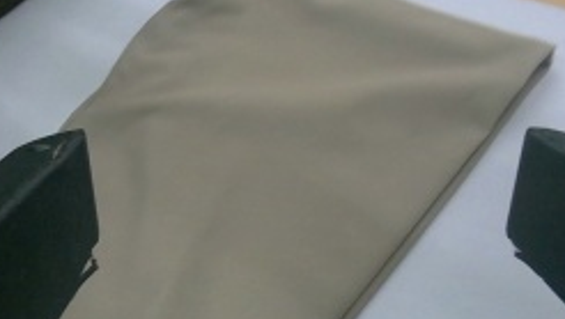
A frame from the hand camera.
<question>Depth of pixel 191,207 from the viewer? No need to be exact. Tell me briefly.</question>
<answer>Depth: 22 cm.</answer>
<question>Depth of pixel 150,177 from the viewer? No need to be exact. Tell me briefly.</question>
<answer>Depth: 24 cm.</answer>
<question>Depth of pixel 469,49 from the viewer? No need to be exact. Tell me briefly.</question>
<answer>Depth: 25 cm.</answer>
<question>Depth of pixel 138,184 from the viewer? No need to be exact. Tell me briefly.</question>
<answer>Depth: 23 cm.</answer>
